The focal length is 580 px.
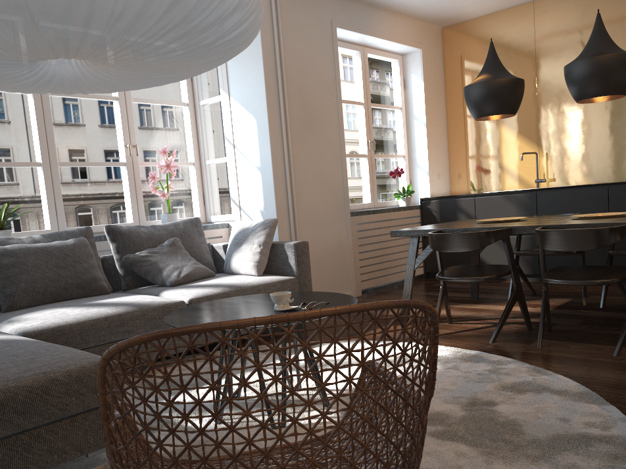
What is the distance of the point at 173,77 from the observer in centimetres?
237

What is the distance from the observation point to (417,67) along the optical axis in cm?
651

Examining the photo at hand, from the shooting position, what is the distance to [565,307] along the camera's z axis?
4.29 m

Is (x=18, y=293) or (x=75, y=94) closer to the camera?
(x=18, y=293)

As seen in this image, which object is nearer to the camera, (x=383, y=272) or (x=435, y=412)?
(x=435, y=412)

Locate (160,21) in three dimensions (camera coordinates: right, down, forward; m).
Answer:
(-0.46, -0.65, 1.82)

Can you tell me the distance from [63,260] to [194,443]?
1.90 m

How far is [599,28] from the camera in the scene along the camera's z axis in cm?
363

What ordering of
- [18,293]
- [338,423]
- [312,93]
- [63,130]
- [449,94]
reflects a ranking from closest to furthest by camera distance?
[338,423], [18,293], [312,93], [449,94], [63,130]

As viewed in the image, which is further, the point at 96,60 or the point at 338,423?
the point at 96,60

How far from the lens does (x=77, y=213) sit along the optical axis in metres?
50.3

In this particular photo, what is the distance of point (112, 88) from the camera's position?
244 cm

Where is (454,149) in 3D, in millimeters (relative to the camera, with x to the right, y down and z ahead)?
(1635, -982, 6812)

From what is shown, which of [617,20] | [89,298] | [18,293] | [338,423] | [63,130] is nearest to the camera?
[338,423]

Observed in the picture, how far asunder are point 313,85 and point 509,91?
1.83 metres

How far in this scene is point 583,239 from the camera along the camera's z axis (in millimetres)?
2998

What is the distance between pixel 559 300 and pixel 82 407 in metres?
3.77

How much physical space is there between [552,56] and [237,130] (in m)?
3.33

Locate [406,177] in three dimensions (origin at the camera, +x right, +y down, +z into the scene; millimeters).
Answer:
(1060, -640, 6631)

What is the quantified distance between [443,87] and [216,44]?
515 cm

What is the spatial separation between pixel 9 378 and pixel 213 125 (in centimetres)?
5143

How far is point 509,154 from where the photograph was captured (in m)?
6.36

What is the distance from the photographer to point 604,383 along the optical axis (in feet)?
8.45
